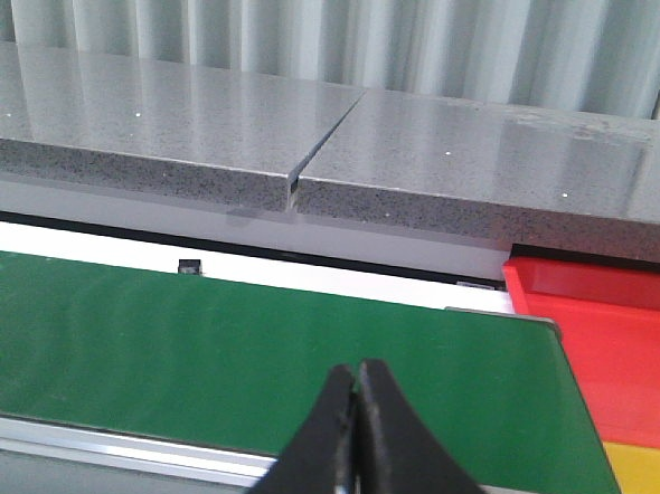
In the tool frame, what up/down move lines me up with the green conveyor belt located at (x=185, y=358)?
down 8.9 cm
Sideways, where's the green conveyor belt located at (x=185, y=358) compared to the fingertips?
left 9.8 cm
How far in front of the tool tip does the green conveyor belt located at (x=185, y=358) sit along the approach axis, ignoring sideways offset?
about 16.7 cm
